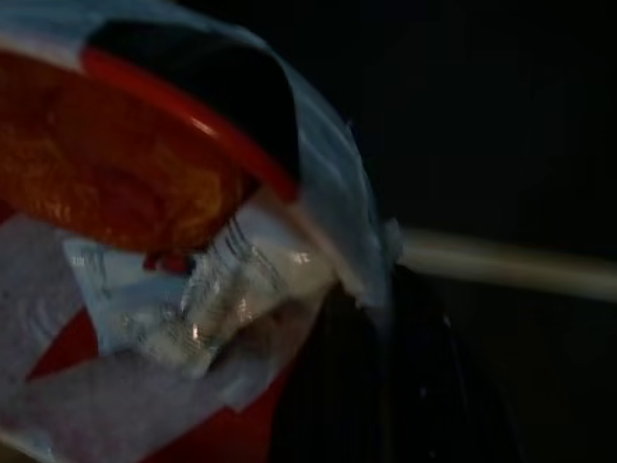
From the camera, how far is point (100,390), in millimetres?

129 millimetres

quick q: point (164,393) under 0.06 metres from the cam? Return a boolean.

false

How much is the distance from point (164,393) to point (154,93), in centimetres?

8.6 centimetres

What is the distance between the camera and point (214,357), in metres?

0.128 metres

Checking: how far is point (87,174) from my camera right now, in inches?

4.8 inches

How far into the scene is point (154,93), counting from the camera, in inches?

2.5 inches

